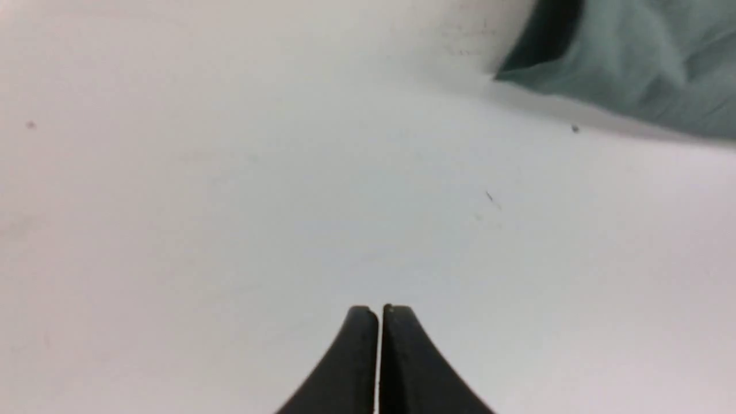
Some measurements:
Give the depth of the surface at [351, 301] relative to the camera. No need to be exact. Its depth is about 271 mm.
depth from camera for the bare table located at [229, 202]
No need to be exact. 248 mm.
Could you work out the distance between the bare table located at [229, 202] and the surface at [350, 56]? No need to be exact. That's roughly 91 mm.
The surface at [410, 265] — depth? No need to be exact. It's about 276 mm away.
